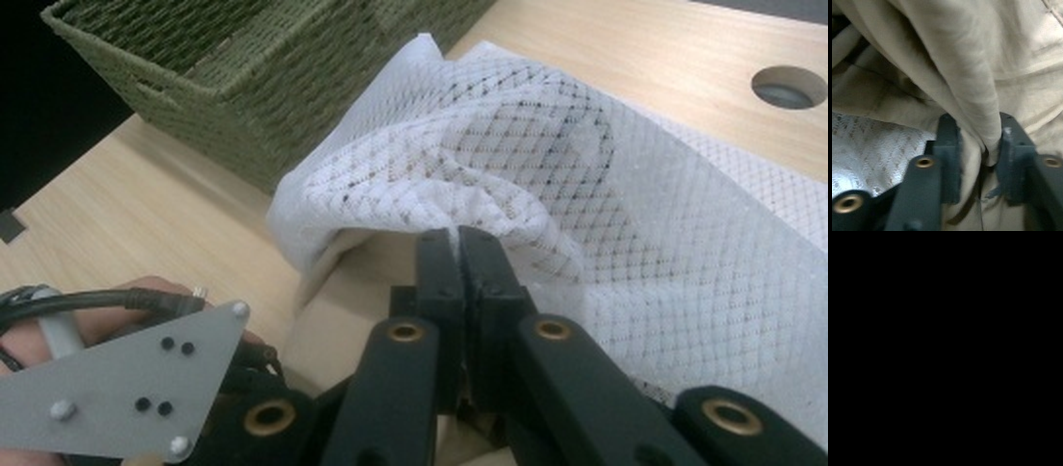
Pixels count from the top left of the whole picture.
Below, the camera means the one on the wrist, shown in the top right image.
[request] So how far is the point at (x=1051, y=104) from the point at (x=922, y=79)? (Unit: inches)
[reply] approximately 3 inches
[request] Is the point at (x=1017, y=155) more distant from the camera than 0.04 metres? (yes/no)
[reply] yes
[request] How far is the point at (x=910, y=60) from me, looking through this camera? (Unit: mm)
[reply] approximately 76 millimetres
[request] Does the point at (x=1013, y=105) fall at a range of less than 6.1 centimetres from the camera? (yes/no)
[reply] no
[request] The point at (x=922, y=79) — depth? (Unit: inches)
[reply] approximately 3 inches
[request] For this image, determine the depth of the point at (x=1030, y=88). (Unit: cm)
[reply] approximately 11 centimetres
